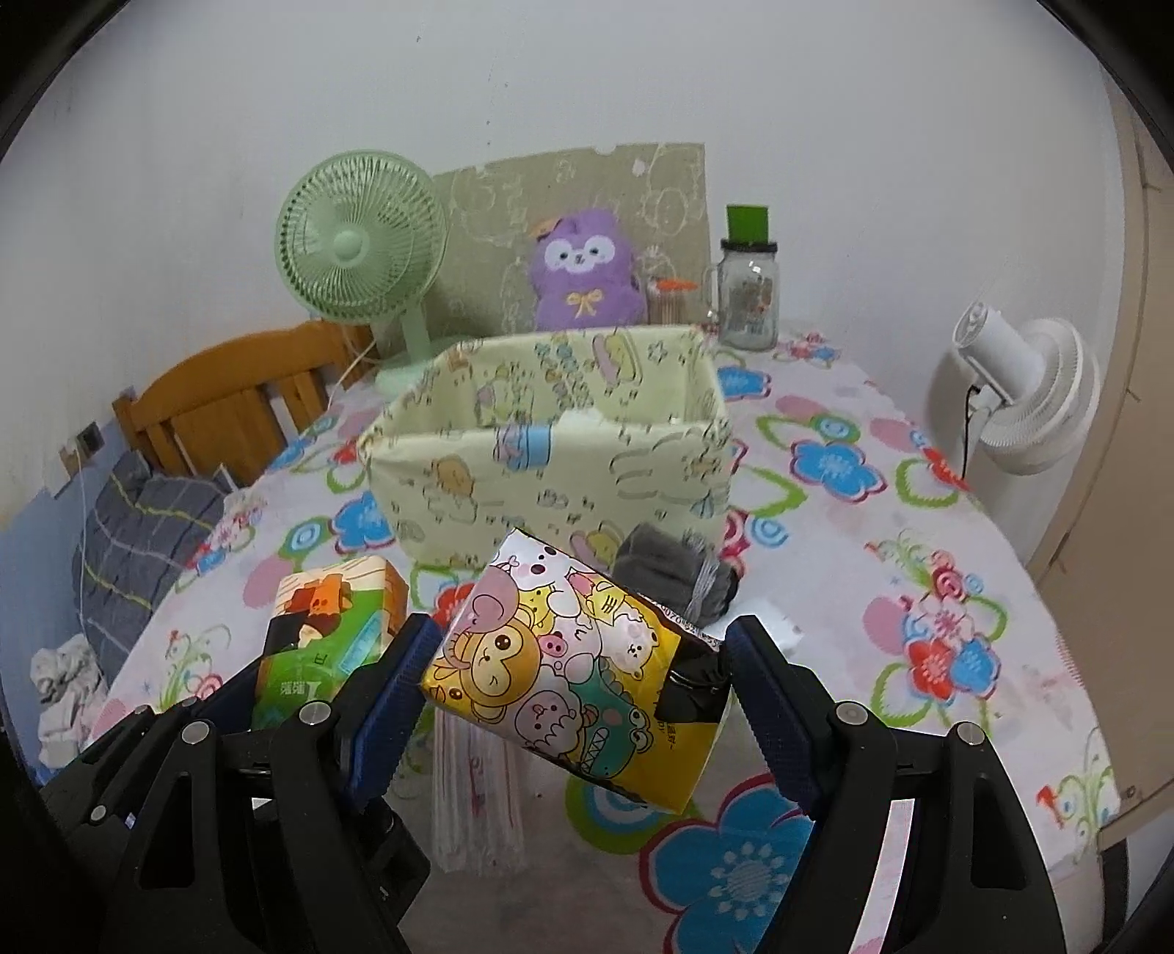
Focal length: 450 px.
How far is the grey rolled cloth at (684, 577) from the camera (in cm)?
21.8
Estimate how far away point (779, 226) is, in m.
0.528
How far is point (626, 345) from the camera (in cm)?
31.5
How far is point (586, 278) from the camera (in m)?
0.506
